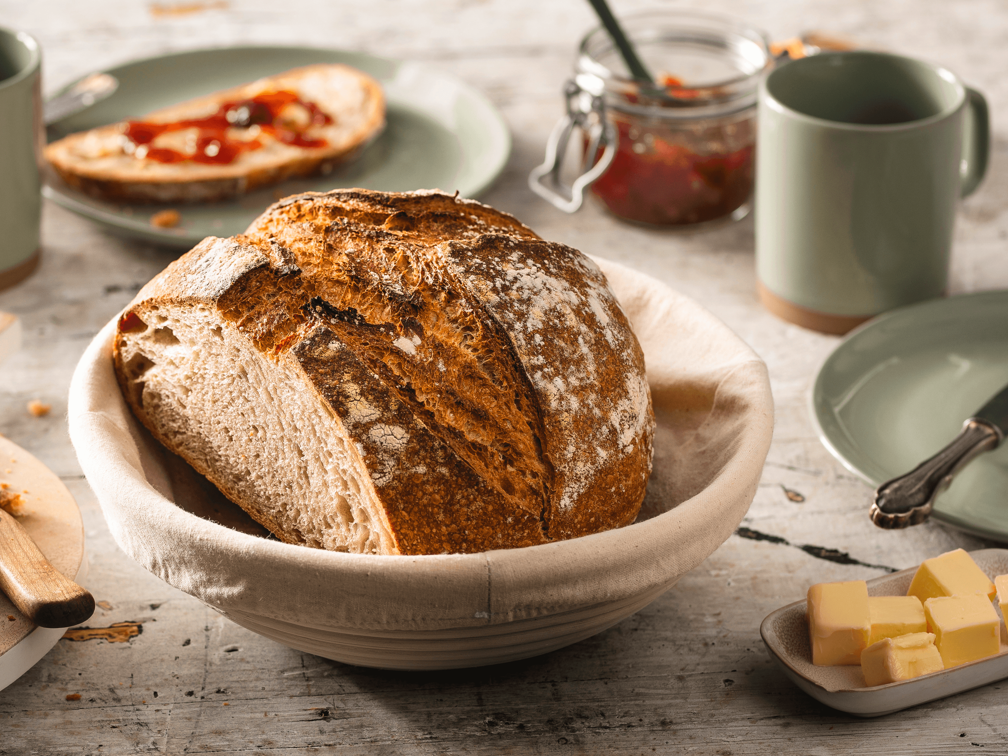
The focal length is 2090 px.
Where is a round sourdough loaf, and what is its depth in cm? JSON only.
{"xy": [395, 375], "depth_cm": 68.3}
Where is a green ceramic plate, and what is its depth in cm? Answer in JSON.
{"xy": [394, 162], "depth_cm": 100.8}
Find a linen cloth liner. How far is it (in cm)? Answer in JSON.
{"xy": [463, 584], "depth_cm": 63.1}
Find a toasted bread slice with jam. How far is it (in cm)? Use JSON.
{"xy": [229, 138], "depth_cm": 98.6}
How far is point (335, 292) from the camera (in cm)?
70.6
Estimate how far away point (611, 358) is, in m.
0.70
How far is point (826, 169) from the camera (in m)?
0.86
